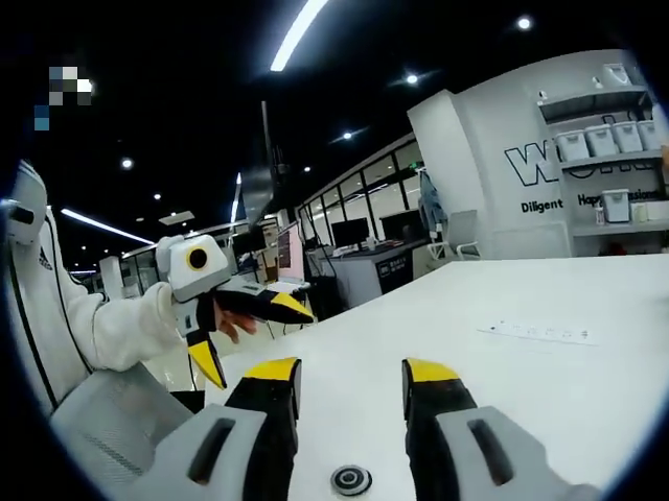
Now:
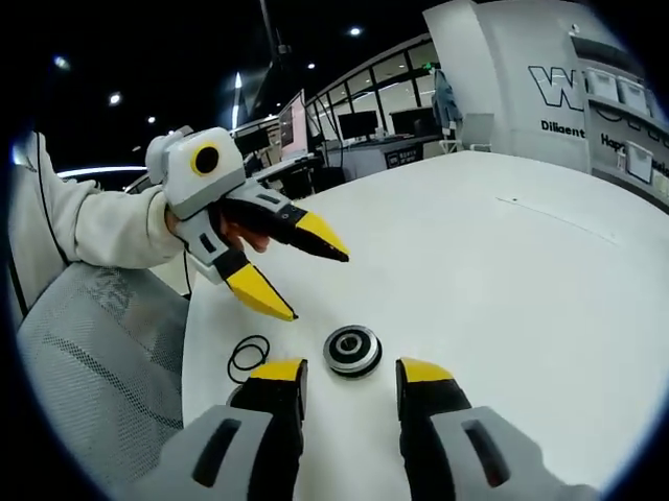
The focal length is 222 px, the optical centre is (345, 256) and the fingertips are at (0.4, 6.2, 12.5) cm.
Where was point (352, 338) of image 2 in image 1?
[350, 474]
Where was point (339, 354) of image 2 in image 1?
[341, 483]
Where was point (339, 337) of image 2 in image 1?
[341, 473]
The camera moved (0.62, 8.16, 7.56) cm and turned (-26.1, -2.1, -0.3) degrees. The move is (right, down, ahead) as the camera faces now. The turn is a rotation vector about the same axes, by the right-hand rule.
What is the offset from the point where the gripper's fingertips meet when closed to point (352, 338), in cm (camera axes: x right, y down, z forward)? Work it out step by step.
Match in image 1: (350, 474)
Lens distortion: too large to triangulate
Depth ≈ 15.6 cm
Right of the camera ≈ 0.5 cm
Down from the camera ≈ 6.1 cm
Offset = (right, down, depth) - fingertips = (0.5, 6.1, 15.6) - (0.4, 6.2, 12.5) = (0.1, -0.1, 3.1) cm
Would the fingertips close on that exact spot? no
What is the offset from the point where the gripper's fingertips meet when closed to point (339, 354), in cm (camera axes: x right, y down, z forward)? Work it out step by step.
Match in image 1: (341, 483)
Lens distortion: too large to triangulate
Depth ≈ 14.7 cm
Right of the camera ≈ -0.5 cm
Down from the camera ≈ 7.0 cm
Offset = (right, down, depth) - fingertips = (-0.5, 7.0, 14.7) - (0.4, 6.2, 12.5) = (-0.9, 0.8, 2.2) cm
Would the fingertips close on that exact spot? no
